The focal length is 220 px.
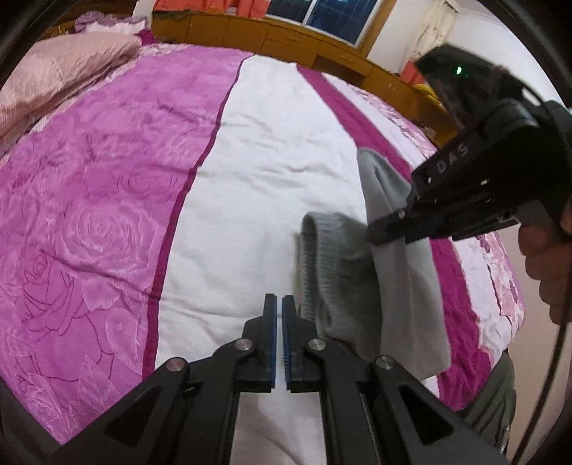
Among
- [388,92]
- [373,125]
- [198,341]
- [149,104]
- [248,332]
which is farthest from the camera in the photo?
[388,92]

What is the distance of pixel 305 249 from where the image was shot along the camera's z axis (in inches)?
7.61

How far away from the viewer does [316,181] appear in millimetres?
292

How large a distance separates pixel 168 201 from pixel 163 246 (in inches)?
2.09

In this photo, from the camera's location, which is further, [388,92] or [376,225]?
[388,92]

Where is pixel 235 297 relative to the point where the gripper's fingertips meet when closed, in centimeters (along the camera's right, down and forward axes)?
(-3.0, 0.4, 2.8)

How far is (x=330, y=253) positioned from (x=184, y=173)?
0.181m

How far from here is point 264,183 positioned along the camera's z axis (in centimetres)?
25.5

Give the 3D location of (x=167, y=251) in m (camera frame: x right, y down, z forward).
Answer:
(-0.089, 0.006, 0.163)

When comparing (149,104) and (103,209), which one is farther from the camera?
(149,104)

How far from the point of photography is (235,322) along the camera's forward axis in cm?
14.8

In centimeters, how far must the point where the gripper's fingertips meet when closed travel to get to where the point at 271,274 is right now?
4.9

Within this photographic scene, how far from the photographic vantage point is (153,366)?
110 mm

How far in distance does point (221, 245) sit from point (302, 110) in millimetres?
431

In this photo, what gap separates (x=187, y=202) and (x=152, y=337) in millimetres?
131

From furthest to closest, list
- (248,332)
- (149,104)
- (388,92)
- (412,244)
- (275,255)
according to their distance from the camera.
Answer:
(388,92), (149,104), (275,255), (412,244), (248,332)

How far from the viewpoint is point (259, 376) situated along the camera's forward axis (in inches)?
2.48

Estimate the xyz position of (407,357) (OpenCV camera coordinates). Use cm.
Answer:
(8.9, 7.7, 11.5)

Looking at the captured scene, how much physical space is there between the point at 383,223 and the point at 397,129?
2.653 ft

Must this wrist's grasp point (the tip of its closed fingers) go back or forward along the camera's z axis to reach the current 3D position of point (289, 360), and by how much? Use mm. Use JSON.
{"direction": "back", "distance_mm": 60}

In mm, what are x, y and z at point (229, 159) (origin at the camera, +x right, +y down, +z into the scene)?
(-61, -111, 266)

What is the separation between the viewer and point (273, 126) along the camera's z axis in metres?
0.356

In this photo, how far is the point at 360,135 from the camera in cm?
47.3

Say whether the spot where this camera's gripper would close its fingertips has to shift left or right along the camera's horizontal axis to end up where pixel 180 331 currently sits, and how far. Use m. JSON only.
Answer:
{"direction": "left", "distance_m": 0.065}

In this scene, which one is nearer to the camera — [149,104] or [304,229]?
[304,229]

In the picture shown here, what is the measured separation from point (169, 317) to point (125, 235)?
3.36 inches

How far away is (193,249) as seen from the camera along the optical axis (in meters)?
0.169
